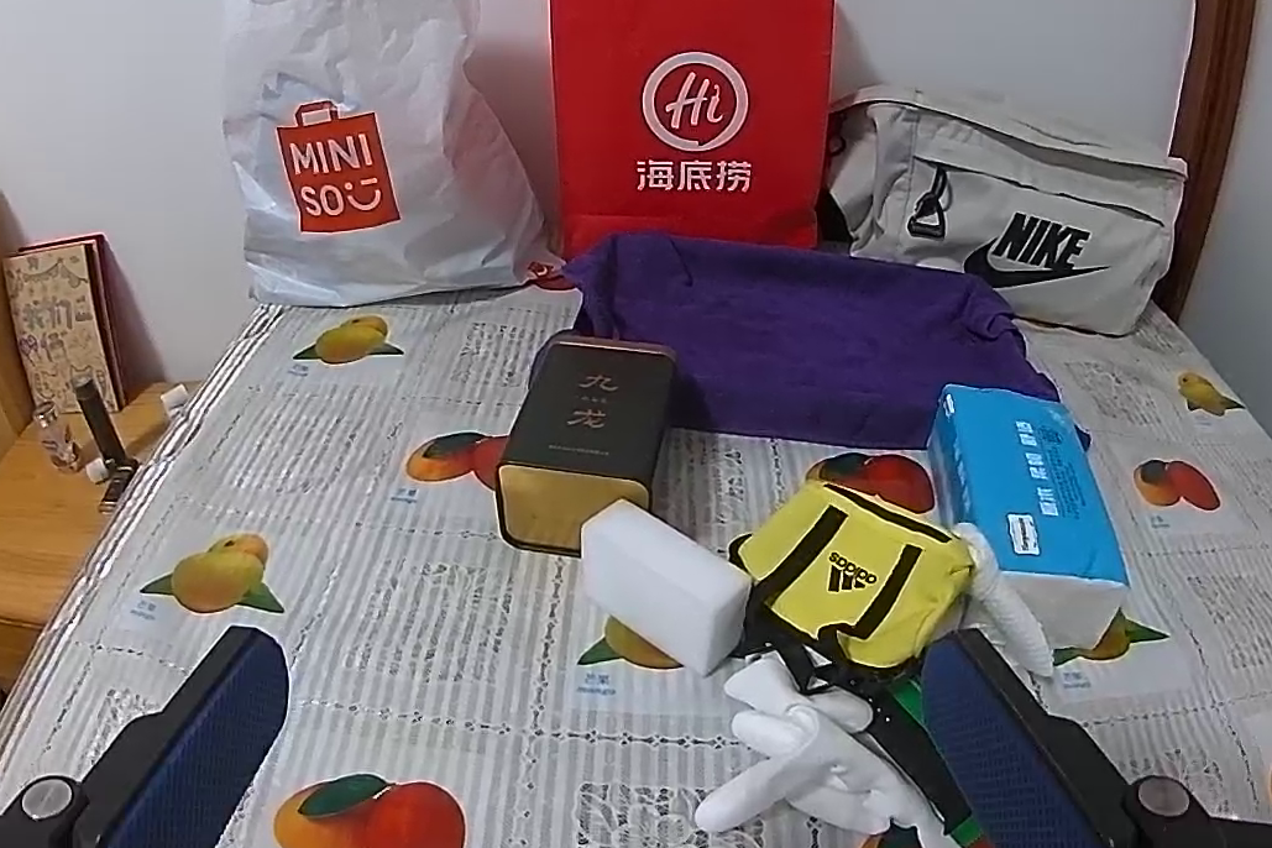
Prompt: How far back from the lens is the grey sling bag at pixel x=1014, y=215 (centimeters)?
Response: approximately 57.0 centimeters

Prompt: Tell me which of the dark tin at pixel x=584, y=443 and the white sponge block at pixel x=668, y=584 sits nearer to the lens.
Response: the white sponge block

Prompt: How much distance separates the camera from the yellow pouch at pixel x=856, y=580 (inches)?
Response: approximately 13.1 inches

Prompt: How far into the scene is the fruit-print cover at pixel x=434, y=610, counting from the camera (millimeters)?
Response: approximately 379 millimeters

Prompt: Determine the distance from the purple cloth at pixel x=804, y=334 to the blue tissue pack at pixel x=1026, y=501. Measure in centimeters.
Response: approximately 26.2 centimeters

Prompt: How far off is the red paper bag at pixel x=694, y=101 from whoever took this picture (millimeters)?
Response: approximately 577 millimeters

